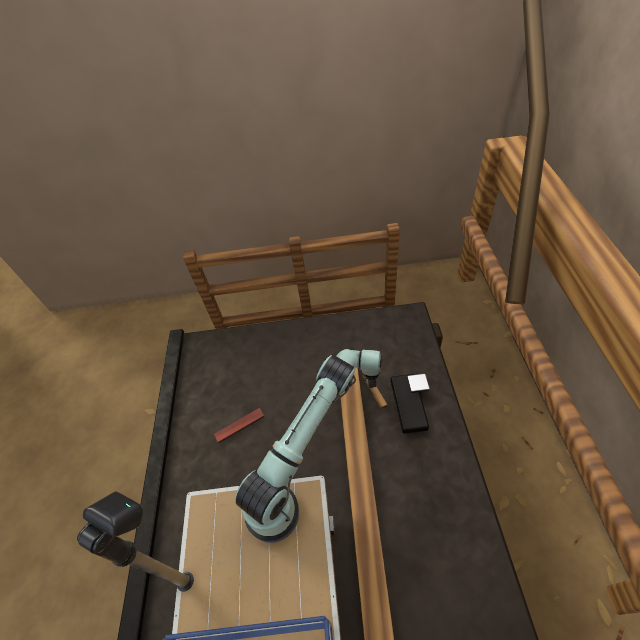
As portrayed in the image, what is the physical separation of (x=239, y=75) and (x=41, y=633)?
2.954 meters

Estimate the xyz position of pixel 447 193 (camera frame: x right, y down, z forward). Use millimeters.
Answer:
(878, -871, 2918)

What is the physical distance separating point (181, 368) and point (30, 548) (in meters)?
1.371

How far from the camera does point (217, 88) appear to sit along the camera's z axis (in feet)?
7.442

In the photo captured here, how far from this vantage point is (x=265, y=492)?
1.171 m

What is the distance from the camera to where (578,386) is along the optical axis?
2171 mm

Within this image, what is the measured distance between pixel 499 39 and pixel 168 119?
5.982ft

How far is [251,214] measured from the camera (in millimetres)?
2902

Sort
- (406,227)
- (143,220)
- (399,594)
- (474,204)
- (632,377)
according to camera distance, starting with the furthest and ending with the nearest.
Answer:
(406,227)
(143,220)
(474,204)
(399,594)
(632,377)

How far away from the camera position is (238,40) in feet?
6.914

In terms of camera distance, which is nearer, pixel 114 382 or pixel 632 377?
pixel 632 377

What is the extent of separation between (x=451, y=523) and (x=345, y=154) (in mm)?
2100

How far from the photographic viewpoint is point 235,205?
283.6 cm

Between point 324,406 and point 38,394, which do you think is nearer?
point 324,406

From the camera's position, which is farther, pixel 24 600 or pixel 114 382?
pixel 114 382

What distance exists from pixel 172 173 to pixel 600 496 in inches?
103.22

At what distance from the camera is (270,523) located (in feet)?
4.033

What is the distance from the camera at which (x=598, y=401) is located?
2.022m

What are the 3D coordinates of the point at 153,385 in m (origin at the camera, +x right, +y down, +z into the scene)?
(-1.136, 0.447, 2.891)

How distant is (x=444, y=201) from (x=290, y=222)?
1089 mm

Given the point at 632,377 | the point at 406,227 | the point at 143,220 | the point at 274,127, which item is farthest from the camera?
the point at 406,227

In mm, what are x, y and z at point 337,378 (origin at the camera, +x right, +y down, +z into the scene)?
(53, 177, 1285)

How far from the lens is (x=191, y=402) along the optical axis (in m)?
1.925
